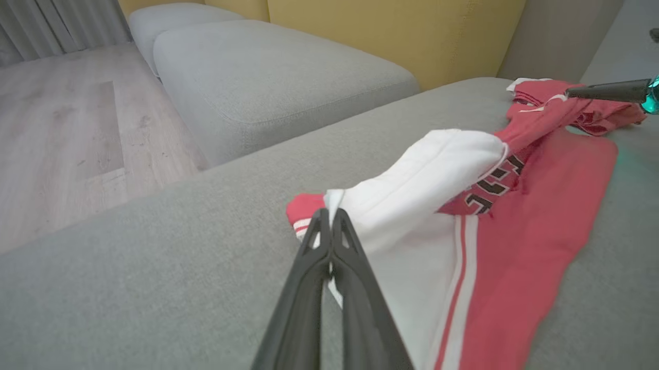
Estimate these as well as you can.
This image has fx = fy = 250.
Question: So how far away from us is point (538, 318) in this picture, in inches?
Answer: Around 6.3 in.

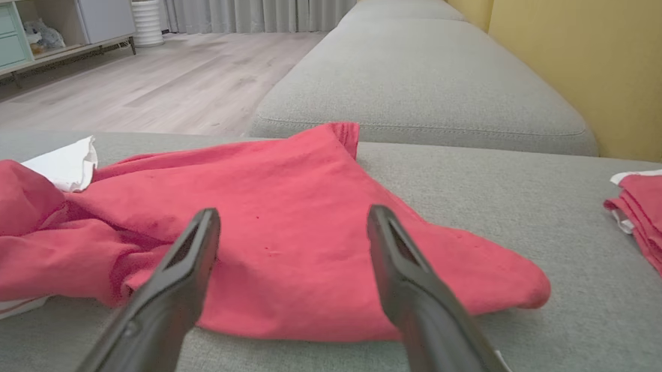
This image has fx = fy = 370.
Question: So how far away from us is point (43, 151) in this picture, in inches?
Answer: Around 15.7 in.

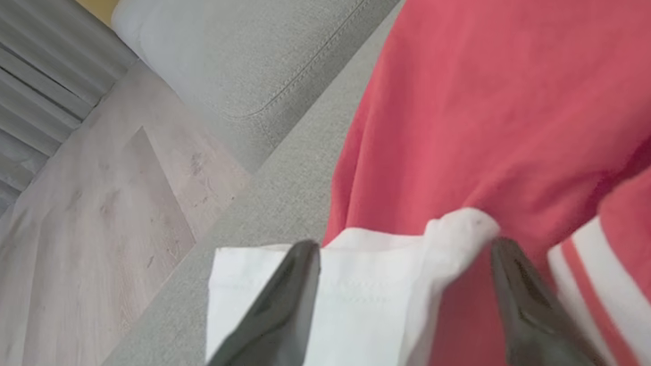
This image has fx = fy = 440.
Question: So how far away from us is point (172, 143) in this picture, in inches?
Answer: Around 66.8 in.

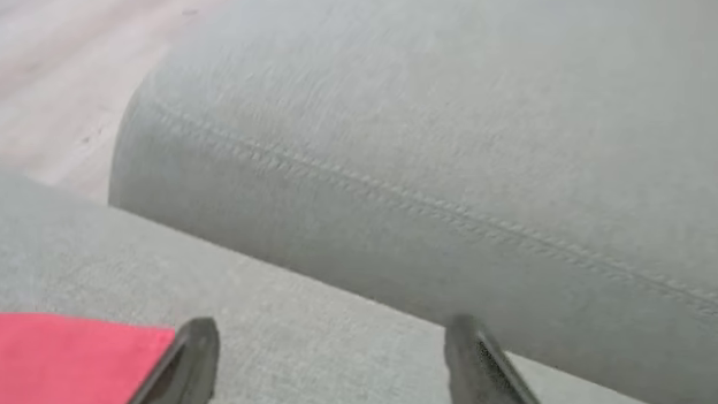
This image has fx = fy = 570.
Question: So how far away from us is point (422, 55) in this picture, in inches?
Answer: Around 15.9 in.

